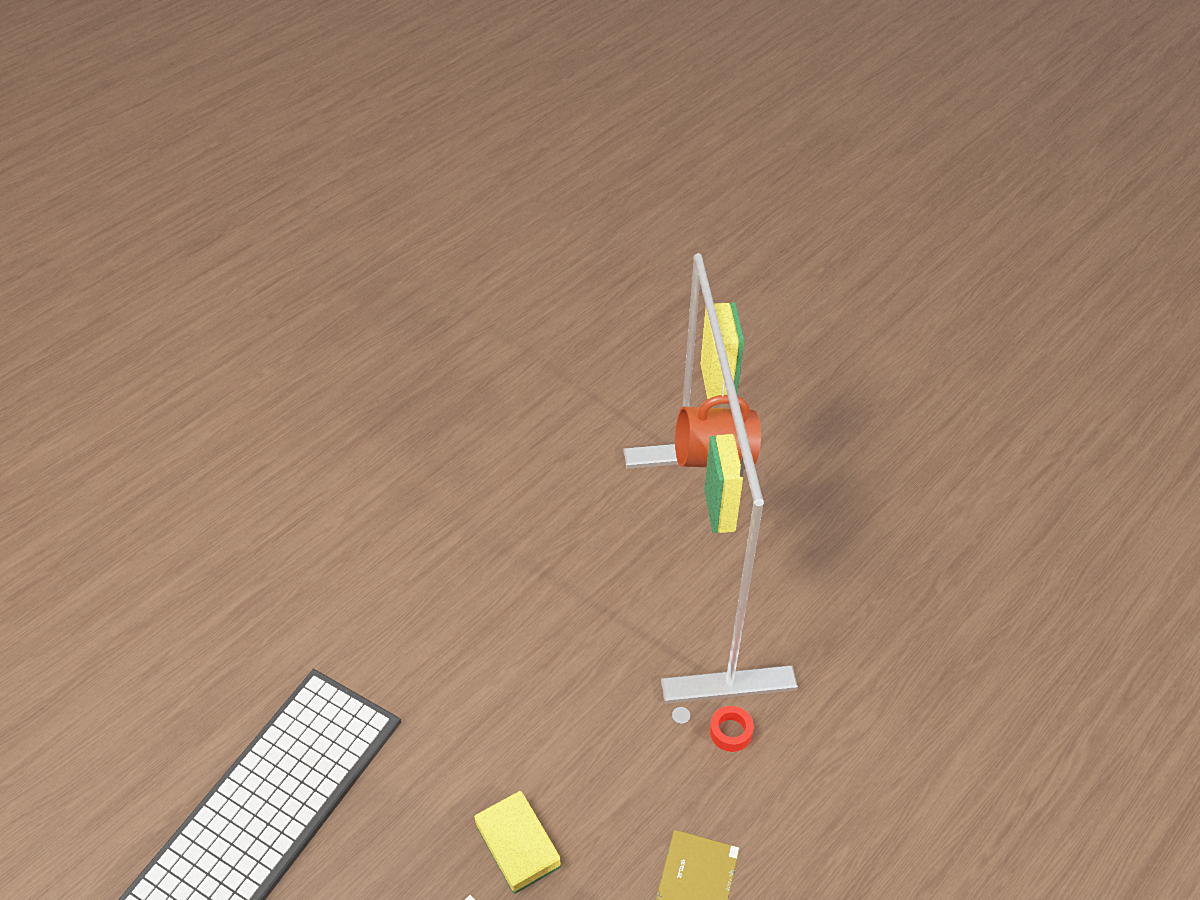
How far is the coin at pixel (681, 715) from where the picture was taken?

1.44m

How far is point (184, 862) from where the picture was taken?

1.32m

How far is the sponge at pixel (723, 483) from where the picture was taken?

1.28m

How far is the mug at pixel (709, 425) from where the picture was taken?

1.36m

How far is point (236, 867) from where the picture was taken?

1.31m

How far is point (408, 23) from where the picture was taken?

2.42m

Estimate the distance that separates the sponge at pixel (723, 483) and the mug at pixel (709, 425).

0.10m

